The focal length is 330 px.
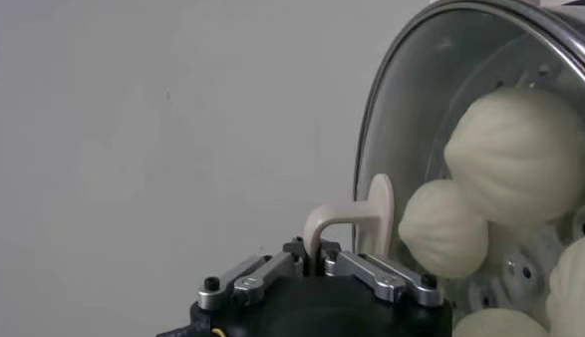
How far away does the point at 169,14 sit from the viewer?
1.511 feet

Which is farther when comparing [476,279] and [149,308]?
[149,308]

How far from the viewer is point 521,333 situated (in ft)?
0.594

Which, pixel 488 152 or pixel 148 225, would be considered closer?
pixel 488 152

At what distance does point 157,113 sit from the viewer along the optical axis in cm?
47.0

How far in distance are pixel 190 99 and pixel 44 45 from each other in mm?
217

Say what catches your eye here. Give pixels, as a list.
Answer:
- round glass lid (420, 102)

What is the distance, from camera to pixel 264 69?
18.63 inches

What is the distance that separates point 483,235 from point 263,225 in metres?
0.319

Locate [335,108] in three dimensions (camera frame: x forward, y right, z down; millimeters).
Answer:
(484, 63, -89)

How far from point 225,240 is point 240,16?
1.069 ft

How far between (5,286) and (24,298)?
32mm

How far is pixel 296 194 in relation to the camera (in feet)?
1.605

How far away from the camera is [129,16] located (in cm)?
46.0

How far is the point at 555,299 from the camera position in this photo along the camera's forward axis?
13.2 centimetres

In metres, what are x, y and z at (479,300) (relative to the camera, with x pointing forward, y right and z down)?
(0.241, 0.139, 0.098)

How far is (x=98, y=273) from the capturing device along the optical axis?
1.580 ft
